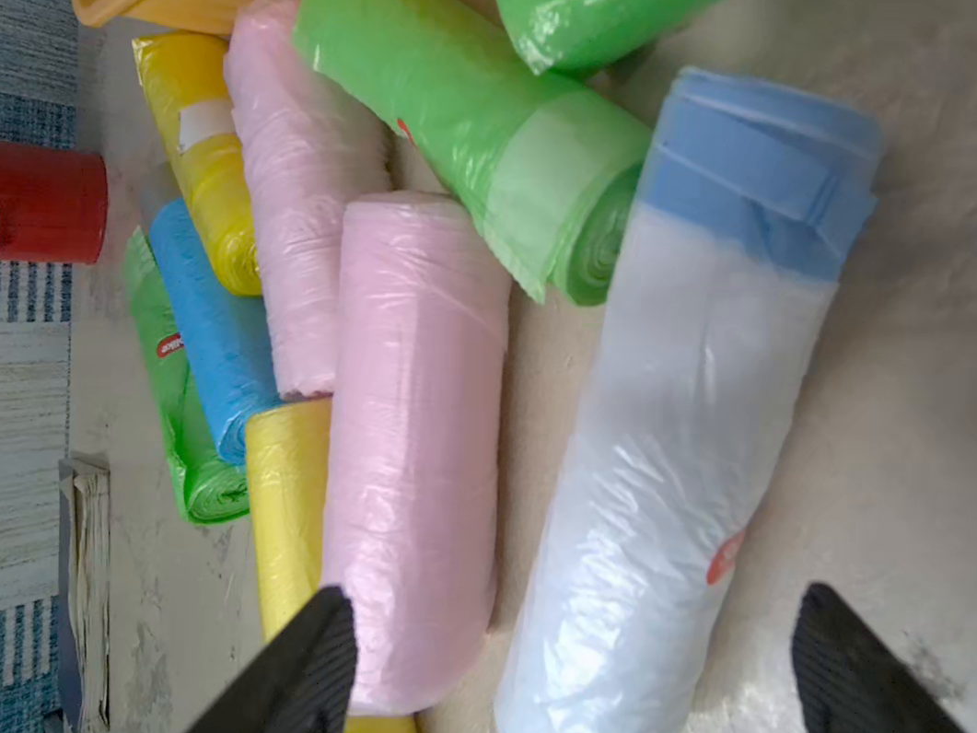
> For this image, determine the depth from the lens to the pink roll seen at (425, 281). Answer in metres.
About 0.173 metres.
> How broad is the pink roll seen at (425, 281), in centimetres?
About 4.9 centimetres.
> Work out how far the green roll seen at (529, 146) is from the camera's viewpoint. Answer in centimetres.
About 15.0 centimetres.
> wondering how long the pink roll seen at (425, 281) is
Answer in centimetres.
About 13.8 centimetres.
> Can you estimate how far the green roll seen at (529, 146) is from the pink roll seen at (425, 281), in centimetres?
About 4.9 centimetres.
